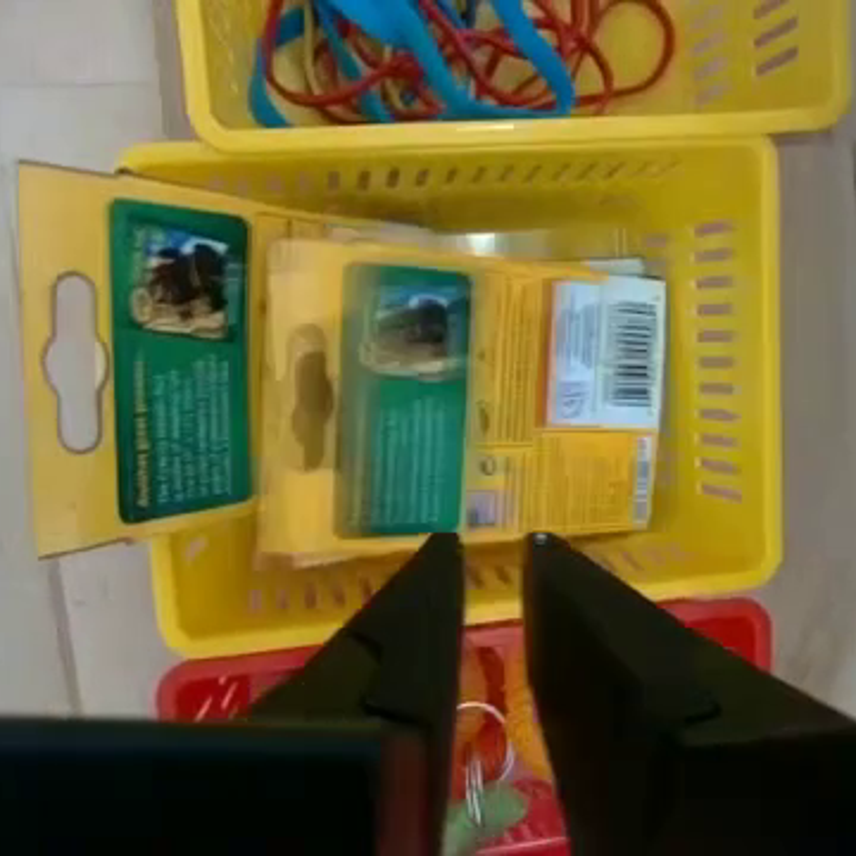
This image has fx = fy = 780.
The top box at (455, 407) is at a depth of 18.8 cm.
